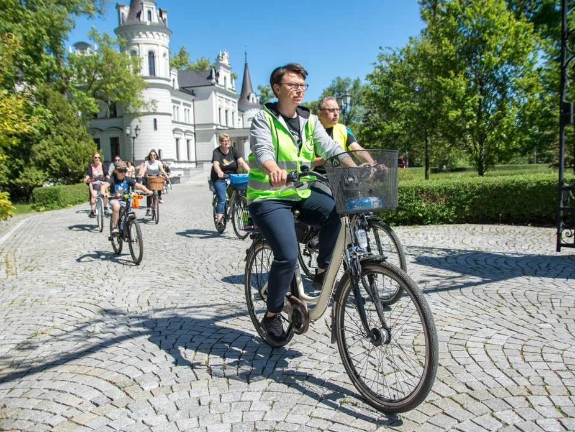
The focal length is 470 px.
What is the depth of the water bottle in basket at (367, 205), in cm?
278.9
